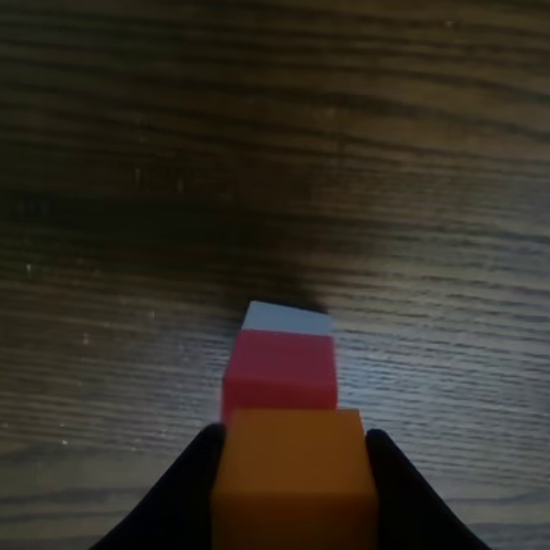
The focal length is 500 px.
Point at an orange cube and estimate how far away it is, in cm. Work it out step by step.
Location: (294, 495)
Edges: (216, 479), (372, 479)
Apparent span = 372 - 216 = 156 px
Actual span: about 2.5 cm
Depth = focal length * actual span / apparent span = 500 * 2.5 / 156 = 8.0 cm
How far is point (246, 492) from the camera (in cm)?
7.8
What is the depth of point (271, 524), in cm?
7.9
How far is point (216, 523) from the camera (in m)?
0.079
